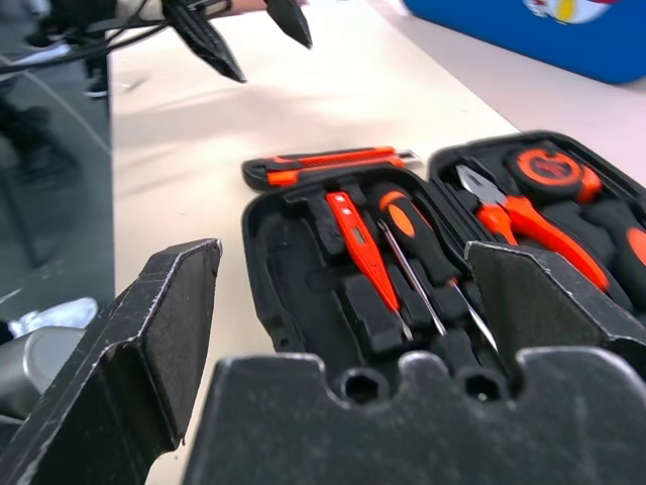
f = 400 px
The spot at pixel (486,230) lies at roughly 0.26 metres from the camera.
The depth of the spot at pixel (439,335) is 0.23 metres.
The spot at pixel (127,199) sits 0.33 metres from the camera.
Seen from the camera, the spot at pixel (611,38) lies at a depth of 0.43 metres.
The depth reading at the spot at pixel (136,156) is 0.37 metres.
